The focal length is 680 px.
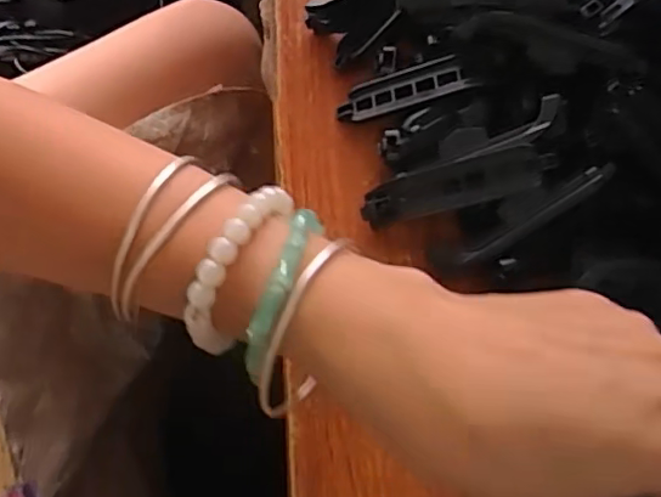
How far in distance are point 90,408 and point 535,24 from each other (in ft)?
0.944

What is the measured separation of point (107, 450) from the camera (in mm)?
411

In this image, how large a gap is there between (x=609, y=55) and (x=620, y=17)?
0.017 meters

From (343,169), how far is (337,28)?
0.223 ft

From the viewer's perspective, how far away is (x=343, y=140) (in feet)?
0.978

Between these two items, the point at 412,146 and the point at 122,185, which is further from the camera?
the point at 412,146

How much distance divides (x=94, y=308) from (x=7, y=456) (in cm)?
14.1

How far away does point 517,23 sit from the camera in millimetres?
270

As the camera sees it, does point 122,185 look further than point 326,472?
No

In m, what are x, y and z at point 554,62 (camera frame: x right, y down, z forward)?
(0.090, -0.075, 0.271)

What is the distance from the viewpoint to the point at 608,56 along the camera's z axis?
0.268 metres

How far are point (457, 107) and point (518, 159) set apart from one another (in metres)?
0.035

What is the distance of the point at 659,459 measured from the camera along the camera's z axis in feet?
0.569

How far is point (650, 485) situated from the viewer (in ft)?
0.585

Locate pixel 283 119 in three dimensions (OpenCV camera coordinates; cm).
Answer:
(-2.1, -5.8, 30.4)

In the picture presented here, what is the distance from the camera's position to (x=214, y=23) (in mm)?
460

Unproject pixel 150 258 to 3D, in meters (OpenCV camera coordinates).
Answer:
(-0.055, 0.003, 0.207)

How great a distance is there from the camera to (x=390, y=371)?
0.184 m

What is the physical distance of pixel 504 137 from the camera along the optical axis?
10.49 inches

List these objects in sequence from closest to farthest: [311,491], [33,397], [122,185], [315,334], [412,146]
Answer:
[315,334]
[122,185]
[311,491]
[412,146]
[33,397]

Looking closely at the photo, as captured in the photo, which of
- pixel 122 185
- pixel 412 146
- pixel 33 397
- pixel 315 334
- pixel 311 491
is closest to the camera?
pixel 315 334

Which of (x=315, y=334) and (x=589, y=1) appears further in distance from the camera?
(x=589, y=1)

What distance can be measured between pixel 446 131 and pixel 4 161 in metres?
0.165
